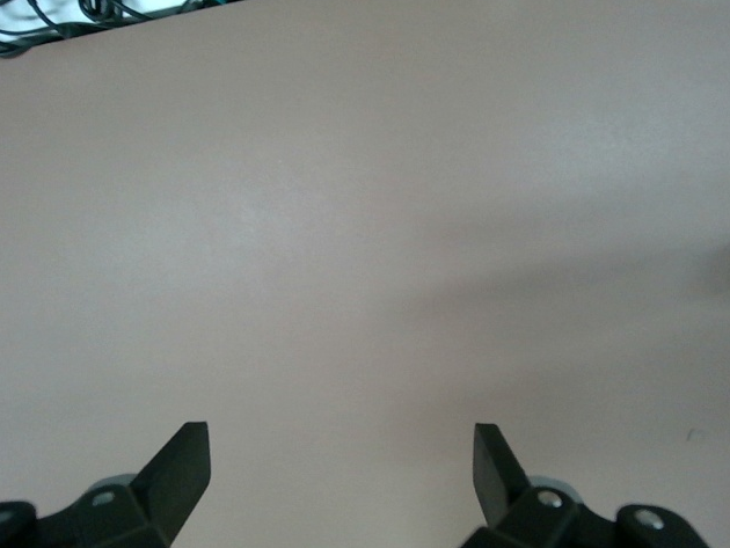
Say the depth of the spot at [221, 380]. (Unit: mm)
623 mm
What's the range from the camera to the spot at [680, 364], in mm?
606 mm
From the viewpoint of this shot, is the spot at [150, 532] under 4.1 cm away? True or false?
false
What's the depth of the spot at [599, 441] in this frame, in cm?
62.1 cm
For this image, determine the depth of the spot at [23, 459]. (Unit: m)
0.642 m
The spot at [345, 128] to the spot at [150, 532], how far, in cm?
54.9 cm
